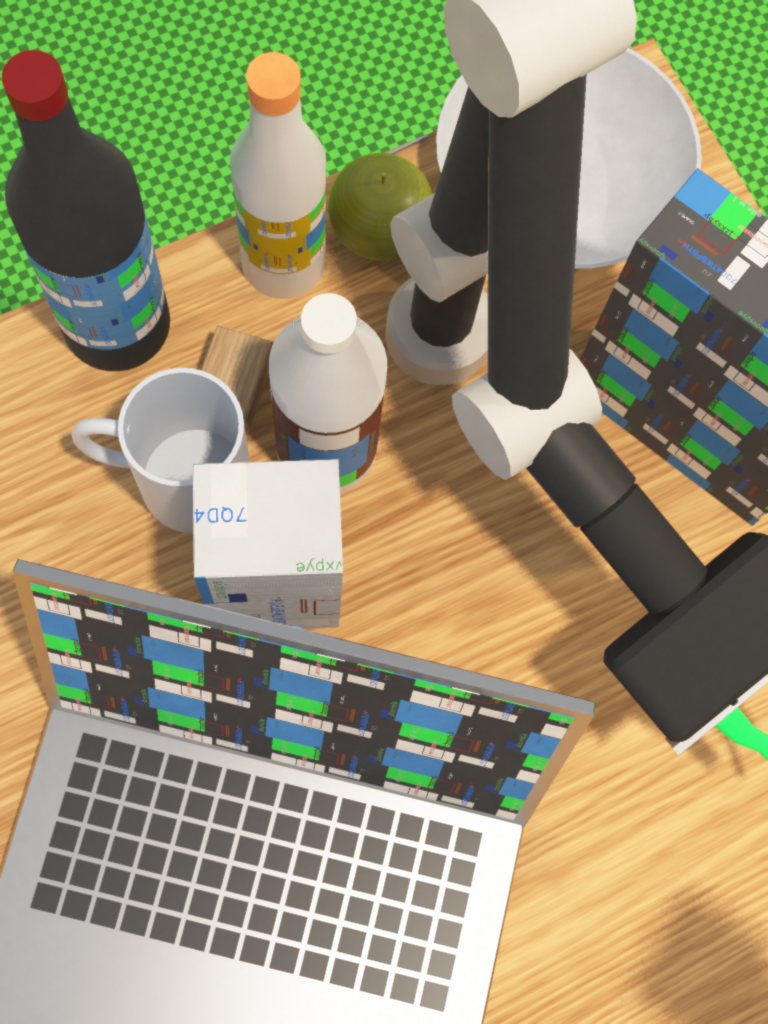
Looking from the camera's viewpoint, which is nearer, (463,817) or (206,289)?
(463,817)

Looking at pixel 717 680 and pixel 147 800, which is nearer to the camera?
pixel 717 680

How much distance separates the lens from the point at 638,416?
945 mm

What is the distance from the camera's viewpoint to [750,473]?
2.953ft

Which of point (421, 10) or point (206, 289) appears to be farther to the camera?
point (421, 10)

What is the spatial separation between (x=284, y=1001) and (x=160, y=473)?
0.352 metres

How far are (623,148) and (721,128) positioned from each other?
78.0 cm

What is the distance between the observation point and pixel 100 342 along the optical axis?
923 mm

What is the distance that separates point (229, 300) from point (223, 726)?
0.314m

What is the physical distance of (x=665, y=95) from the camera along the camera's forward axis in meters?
1.002

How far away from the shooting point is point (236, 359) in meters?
0.943

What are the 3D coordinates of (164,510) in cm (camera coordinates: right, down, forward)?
(-14.2, -0.1, 90.0)

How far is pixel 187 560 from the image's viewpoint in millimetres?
938

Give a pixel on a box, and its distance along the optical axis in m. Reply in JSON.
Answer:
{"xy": [270, 540], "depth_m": 0.780}

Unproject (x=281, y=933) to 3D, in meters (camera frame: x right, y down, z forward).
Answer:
(-0.063, 0.261, 0.862)

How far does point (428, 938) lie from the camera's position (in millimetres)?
865

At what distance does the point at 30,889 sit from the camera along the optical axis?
0.864 meters

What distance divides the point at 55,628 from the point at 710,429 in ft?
1.390

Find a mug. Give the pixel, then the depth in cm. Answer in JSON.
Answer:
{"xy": [170, 438], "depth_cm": 95.7}
